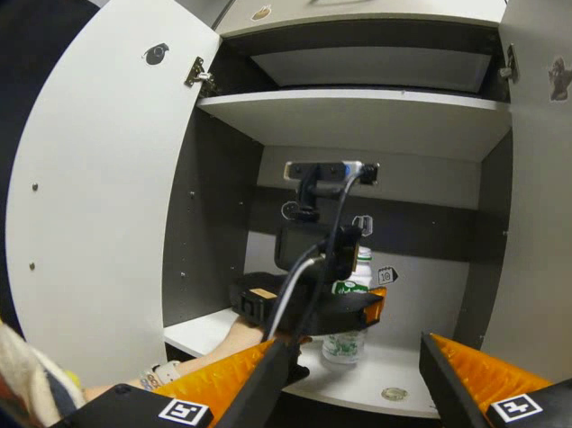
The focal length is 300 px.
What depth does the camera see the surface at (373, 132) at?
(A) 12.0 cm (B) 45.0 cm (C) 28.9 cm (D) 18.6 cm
(B)
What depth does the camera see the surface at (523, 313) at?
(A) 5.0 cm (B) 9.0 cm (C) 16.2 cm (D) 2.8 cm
(C)
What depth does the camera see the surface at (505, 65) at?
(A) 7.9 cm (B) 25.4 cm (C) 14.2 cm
(B)
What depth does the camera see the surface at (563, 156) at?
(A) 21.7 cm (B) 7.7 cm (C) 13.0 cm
(C)
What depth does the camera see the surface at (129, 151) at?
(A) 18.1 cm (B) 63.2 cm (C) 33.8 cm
(C)
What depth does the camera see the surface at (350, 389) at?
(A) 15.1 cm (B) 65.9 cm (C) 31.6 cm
(C)
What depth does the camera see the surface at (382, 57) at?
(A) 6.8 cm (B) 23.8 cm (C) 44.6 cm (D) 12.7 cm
(C)
